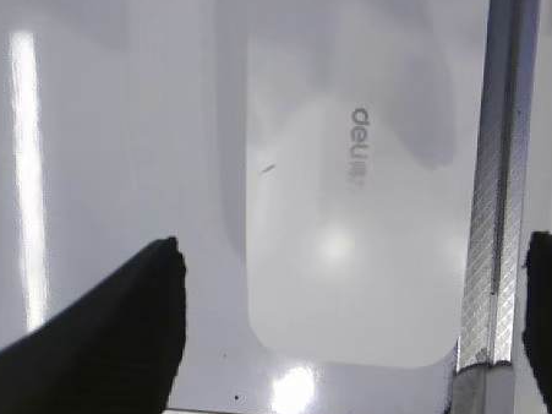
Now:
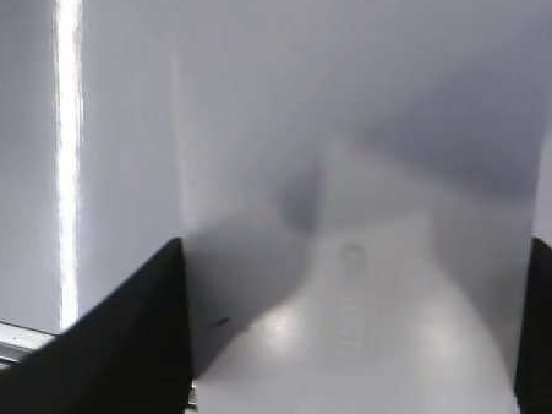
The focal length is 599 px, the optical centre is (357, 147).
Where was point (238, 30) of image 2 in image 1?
out of view
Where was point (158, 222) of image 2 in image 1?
out of view
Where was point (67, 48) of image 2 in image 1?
out of view
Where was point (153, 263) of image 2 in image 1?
on the gripper
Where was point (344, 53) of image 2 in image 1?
out of view
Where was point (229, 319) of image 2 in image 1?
moved
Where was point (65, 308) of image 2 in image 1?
out of view
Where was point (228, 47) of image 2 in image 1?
out of view
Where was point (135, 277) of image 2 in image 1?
on the gripper
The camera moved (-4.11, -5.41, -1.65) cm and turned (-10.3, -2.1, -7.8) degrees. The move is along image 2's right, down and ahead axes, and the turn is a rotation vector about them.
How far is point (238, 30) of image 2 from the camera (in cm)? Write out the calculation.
In image 1: out of view, so can't triangulate
Depth by eye ≈ 9.5 cm
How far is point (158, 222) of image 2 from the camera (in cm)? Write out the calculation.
In image 1: out of view, so can't triangulate
Depth by eye ≈ 22.5 cm
